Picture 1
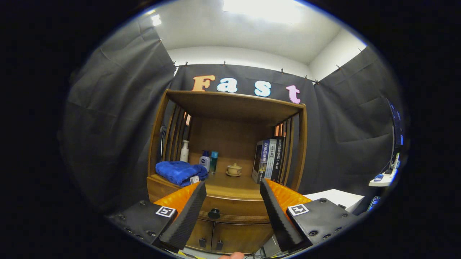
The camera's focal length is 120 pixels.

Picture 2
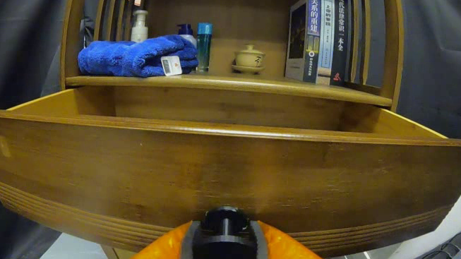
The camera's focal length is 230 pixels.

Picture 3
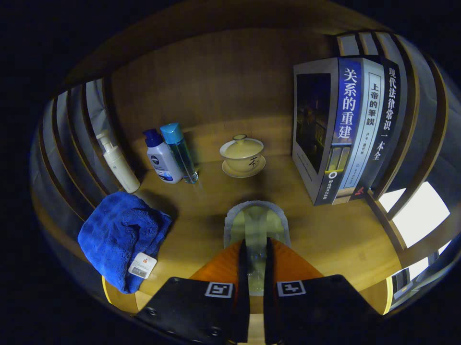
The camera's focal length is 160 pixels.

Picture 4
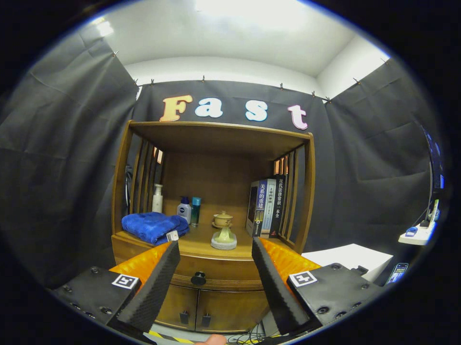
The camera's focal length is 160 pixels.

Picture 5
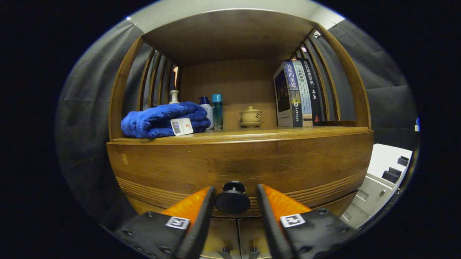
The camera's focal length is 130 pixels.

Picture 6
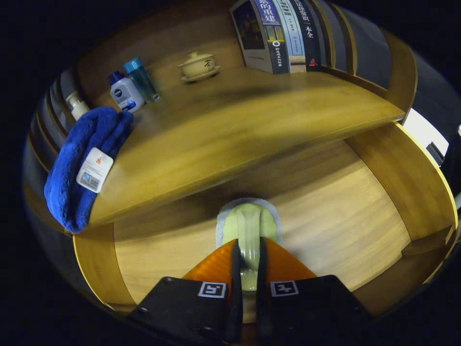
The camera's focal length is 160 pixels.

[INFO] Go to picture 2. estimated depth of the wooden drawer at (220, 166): 141 millimetres
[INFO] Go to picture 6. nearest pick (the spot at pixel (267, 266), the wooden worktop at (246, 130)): the spot at pixel (267, 266)
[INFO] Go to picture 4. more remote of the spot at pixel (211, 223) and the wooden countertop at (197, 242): the spot at pixel (211, 223)
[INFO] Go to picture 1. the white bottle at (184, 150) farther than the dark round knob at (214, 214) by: 321 millimetres
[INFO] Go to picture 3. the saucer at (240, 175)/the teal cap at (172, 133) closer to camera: the teal cap
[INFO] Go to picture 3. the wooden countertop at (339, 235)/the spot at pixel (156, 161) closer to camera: the wooden countertop at (339, 235)
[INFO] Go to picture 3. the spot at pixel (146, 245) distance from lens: 166 millimetres
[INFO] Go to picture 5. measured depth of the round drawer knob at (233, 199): 113 millimetres
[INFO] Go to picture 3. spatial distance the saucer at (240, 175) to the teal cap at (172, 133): 154 millimetres
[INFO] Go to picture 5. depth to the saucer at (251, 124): 423 millimetres
